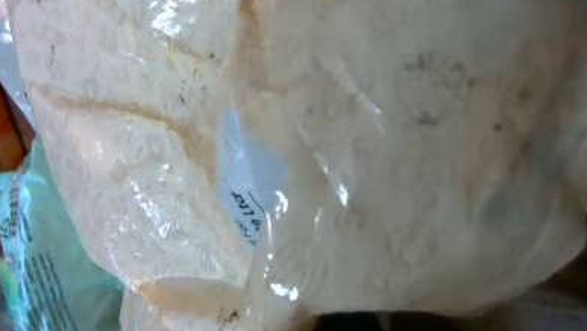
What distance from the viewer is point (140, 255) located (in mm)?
147

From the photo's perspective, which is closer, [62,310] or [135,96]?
[135,96]

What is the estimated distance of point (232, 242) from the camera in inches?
4.57

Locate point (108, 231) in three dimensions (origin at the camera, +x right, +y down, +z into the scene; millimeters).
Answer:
(-55, 20, 154)

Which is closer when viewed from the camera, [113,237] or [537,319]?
[537,319]

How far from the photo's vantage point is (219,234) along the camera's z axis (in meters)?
0.120

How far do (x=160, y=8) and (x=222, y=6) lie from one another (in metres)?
0.021

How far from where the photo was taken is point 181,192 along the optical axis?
0.126 meters

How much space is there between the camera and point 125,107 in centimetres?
13.6

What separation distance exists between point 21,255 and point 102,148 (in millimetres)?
79

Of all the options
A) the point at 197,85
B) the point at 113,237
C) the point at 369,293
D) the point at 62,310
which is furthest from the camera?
the point at 62,310

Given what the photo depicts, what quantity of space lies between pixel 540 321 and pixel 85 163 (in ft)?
0.417

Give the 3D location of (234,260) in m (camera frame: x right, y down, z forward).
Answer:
(-0.013, 0.022, 0.118)

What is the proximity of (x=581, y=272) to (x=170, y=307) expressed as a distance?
4.03 inches

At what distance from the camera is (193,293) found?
0.134 m

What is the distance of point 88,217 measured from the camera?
0.162m

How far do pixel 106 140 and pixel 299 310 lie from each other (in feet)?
0.286

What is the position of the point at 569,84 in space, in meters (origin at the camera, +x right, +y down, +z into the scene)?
(0.042, -0.012, 0.071)

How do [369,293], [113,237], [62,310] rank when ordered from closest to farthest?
[369,293]
[113,237]
[62,310]

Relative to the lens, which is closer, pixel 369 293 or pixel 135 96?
pixel 369 293

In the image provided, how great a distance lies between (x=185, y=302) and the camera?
0.135 meters

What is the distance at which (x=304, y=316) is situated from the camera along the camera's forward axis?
76mm
